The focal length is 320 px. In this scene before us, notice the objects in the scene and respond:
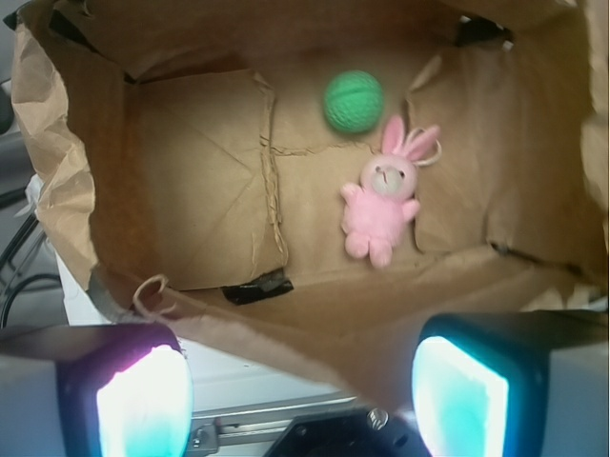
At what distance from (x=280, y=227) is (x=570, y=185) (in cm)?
16.9

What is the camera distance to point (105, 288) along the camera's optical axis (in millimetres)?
106

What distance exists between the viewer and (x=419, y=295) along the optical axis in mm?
183

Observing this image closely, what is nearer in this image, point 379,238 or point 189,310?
point 189,310

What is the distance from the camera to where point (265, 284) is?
22.0 cm

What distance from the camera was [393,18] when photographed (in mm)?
196

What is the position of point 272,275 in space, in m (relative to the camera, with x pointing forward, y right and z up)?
(0.221, -0.013, -0.030)

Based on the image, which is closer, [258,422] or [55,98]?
[55,98]

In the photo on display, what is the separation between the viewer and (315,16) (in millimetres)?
192

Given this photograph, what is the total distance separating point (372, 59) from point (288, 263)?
15.3cm

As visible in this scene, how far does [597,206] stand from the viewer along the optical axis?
128mm

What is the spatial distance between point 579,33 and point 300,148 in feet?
0.523

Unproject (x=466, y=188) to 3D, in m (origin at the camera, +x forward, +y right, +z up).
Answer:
(0.216, 0.123, 0.031)

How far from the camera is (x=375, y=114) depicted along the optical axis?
0.189 m

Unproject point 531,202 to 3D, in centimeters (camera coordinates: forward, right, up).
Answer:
(18.5, 14.9, 1.9)

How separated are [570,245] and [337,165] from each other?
0.142 m

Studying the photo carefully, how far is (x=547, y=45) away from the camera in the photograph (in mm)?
143

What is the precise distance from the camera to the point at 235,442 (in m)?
0.231

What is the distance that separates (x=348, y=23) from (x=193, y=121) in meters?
0.122

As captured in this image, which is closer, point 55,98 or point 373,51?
point 55,98

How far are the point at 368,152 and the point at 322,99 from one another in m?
0.049
